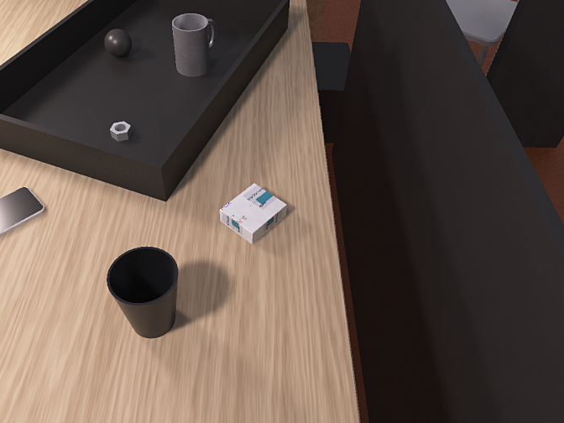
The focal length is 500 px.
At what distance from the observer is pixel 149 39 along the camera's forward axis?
1100 mm

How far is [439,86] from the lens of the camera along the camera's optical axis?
99.5cm

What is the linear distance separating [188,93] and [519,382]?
74.2 cm

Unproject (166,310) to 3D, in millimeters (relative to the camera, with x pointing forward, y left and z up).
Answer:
(585, 138, -118)

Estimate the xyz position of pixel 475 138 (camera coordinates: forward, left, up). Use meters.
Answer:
(0.835, -0.316, 0.119)

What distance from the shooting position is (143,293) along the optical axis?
647 mm

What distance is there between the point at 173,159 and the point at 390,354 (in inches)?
31.72

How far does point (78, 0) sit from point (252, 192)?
806 mm

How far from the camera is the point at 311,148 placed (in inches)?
35.23

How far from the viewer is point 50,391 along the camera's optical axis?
1.884 ft

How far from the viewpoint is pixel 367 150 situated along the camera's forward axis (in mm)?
1575

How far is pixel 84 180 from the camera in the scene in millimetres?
804

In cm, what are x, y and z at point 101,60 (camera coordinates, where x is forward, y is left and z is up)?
(103.4, 38.4, 32.1)

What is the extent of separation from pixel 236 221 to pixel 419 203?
51.1 centimetres

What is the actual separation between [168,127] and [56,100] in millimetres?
238

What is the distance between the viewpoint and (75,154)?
0.778m

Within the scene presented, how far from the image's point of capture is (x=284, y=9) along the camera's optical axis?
1098 mm
